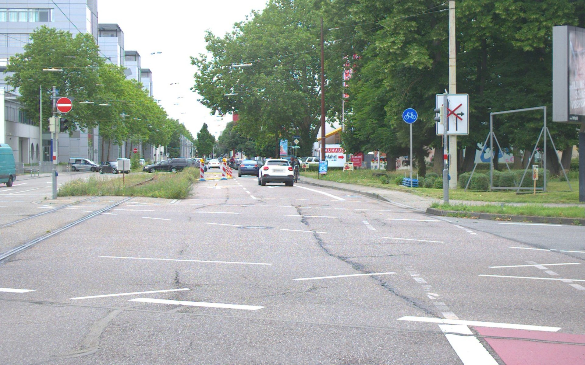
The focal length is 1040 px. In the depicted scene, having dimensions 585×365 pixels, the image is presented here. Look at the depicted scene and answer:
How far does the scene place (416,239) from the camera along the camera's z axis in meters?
19.6

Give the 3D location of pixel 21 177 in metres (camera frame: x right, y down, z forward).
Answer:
(-17.47, -0.09, 67.70)

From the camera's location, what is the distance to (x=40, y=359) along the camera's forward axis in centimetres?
796

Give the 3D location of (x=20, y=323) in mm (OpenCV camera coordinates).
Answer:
(-2505, 1334, 9678)

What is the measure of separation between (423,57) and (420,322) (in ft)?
161

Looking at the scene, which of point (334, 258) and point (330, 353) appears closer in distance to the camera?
point (330, 353)

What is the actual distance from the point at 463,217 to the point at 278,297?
54.7 feet

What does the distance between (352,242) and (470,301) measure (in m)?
7.92

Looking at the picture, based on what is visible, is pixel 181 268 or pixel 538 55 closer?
pixel 181 268

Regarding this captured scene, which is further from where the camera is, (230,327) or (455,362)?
(230,327)

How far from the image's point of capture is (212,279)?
1333 cm

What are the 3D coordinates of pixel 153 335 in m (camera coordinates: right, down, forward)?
(-1.19, 1.35, 9.04)

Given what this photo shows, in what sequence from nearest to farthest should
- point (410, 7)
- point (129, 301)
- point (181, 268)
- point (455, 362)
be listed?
point (455, 362) < point (129, 301) < point (181, 268) < point (410, 7)

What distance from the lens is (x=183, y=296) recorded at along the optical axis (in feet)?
37.8

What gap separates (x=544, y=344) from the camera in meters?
8.56

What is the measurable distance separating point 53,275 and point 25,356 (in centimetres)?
570

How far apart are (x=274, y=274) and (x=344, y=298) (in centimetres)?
247

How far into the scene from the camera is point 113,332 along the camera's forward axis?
9176 millimetres

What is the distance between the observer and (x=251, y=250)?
17538mm

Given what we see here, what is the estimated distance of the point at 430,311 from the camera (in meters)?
10.5

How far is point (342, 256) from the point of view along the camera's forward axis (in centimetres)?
1630

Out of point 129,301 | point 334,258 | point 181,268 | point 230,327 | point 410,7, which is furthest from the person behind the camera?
point 410,7

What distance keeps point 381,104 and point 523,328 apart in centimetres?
5673
